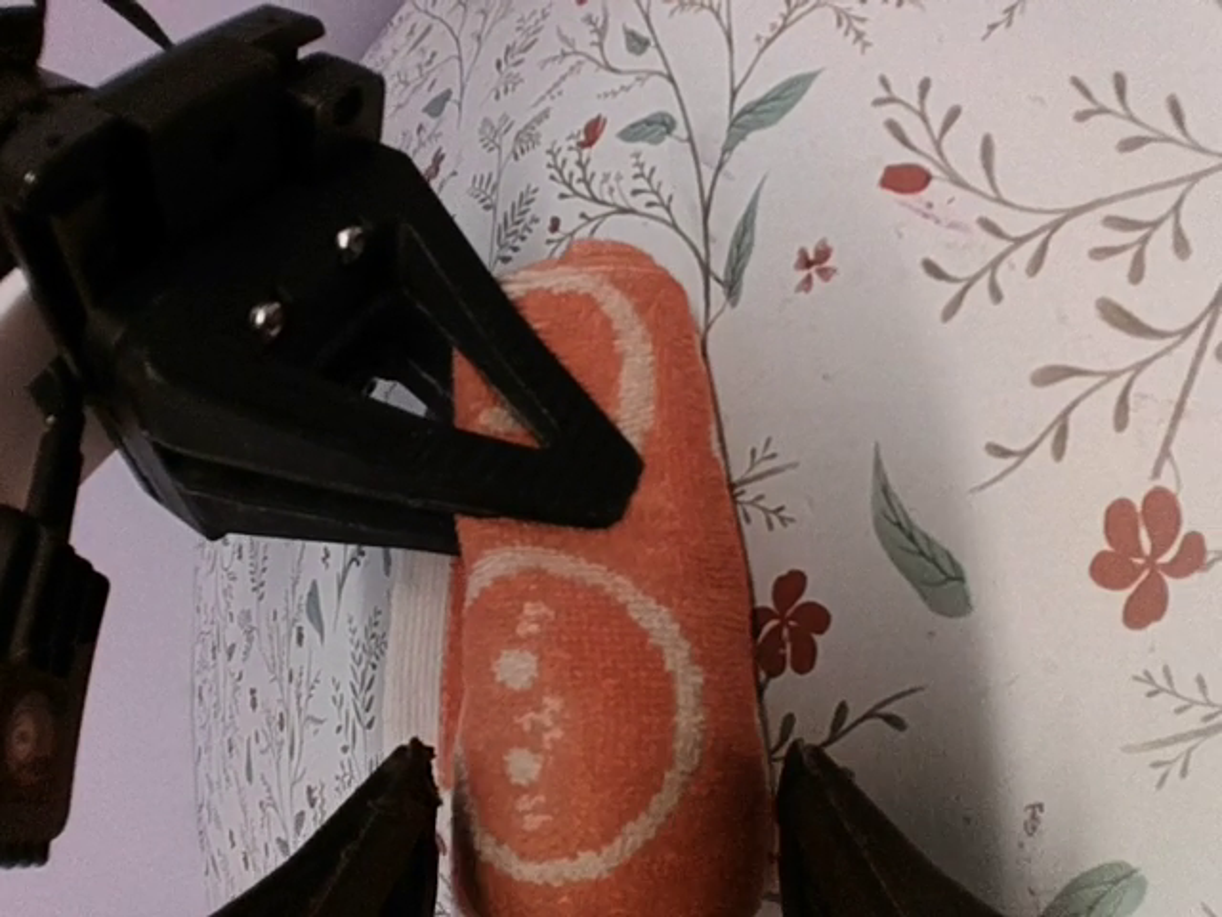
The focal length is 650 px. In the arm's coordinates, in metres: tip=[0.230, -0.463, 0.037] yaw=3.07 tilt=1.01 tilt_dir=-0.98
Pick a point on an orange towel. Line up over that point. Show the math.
Orange towel: pixel (604, 746)
Going straight down, the gripper lands at: (608, 779)
Gap right in the image ~ 0.009 m
Gap up in the image ~ 0.009 m
Image right, in the arm's axes = (cos(yaw), sin(yaw)) = (cos(3.07), sin(3.07)) = (-0.997, 0.072)
Image up, in the arm's axes = (-sin(yaw), cos(yaw)) = (-0.072, -0.997)
Move = gap right * image right + gap up * image up = 0.009 * (-0.997, 0.072) + 0.009 * (-0.072, -0.997) = (-0.010, -0.008) m
New position = tip + move = (0.230, -0.463) + (-0.010, -0.008) = (0.220, -0.471) m
Length of the move = sqrt((-0.010)**2 + (-0.008)**2) = 0.013 m
Lined up before moving (within 0.02 m)? 0.013 < 0.02, so yes
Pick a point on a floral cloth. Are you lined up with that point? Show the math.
Floral cloth: pixel (936, 214)
Going straight down, the gripper lands at: (608, 779)
Gap right in the image ~ 0.055 m
Gap up in the image ~ 0.094 m
Image right, in the arm's axes = (cos(yaw), sin(yaw)) = (cos(3.07), sin(3.07)) = (-0.997, 0.072)
Image up, in the arm's axes = (-sin(yaw), cos(yaw)) = (-0.072, -0.997)
Move = gap right * image right + gap up * image up = 0.055 * (-0.997, 0.072) + 0.094 * (-0.072, -0.997) = (-0.062, -0.090) m
New position = tip + move = (0.230, -0.463) + (-0.062, -0.090) = (0.168, -0.553) m
Length of the move = sqrt((-0.062)**2 + (-0.090)**2) = 0.109 m
Lined up (within 0.02 m)? 0.109 >= 0.02, so no
